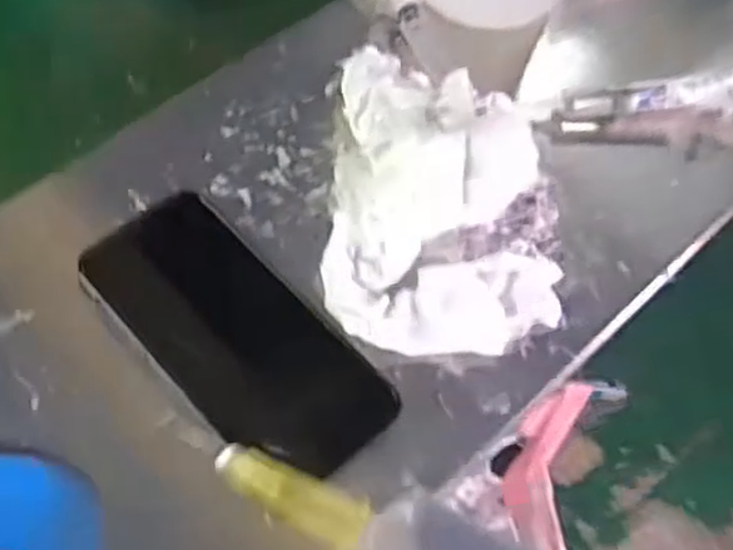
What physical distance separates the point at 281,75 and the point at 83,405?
22.1 centimetres

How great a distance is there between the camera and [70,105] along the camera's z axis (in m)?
0.477

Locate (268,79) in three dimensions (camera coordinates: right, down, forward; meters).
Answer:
(-0.055, -0.108, 0.471)

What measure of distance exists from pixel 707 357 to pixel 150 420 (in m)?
1.259

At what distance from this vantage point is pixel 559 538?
92.5cm

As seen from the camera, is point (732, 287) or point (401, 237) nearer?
point (401, 237)

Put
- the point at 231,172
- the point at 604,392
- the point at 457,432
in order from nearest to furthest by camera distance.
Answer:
1. the point at 457,432
2. the point at 231,172
3. the point at 604,392

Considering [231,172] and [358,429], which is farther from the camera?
[231,172]

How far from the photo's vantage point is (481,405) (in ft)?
1.301

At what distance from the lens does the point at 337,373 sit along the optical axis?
1.250ft

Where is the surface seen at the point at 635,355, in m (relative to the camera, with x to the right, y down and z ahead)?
(0.432, 0.133, 1.565)

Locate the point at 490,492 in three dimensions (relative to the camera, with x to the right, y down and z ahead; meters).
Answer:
(0.117, 0.219, 0.909)

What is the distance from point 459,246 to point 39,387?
0.685ft

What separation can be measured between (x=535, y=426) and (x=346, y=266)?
504mm

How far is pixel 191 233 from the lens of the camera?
0.389 m

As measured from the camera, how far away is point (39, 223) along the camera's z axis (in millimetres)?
393

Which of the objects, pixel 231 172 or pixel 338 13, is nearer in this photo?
pixel 231 172

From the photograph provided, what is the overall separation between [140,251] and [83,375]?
0.211 ft

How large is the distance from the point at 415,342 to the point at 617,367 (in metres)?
1.255

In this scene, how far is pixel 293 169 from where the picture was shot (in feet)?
1.450

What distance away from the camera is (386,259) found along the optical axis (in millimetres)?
414

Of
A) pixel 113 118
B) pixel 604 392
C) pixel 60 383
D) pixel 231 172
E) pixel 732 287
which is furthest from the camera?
pixel 732 287

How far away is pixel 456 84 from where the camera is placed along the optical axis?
1.416 ft
